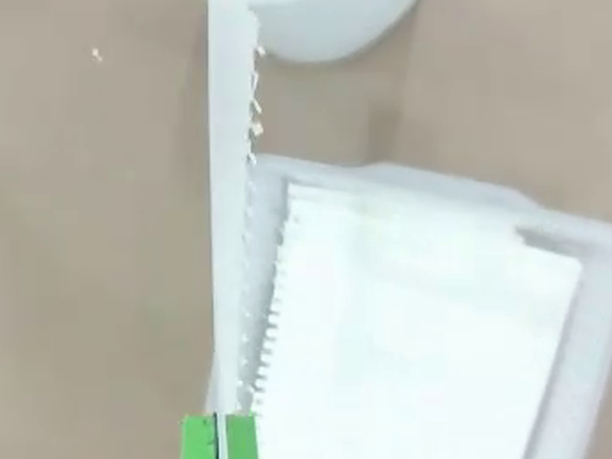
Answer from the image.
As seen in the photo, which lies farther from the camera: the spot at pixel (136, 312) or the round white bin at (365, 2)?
The spot at pixel (136, 312).

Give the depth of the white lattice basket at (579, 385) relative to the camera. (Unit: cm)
About 37.8 centimeters.

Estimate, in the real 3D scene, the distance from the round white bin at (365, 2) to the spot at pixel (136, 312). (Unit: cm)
About 25.6 centimeters.

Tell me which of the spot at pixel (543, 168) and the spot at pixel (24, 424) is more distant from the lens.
The spot at pixel (24, 424).

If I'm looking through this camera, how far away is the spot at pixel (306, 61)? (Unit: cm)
About 40.6 centimeters.

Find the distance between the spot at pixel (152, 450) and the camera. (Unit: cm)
About 43.8 centimeters.

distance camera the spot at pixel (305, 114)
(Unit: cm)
About 41.6 centimeters.

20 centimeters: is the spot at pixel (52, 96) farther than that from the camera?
Yes.

